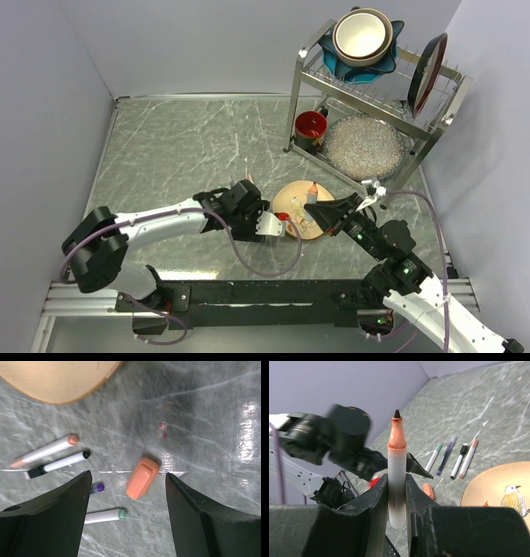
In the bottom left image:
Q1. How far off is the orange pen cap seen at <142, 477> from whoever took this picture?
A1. 188 millimeters

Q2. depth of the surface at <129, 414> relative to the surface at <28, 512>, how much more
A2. 116 millimeters

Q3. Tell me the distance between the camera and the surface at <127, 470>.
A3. 211 millimeters

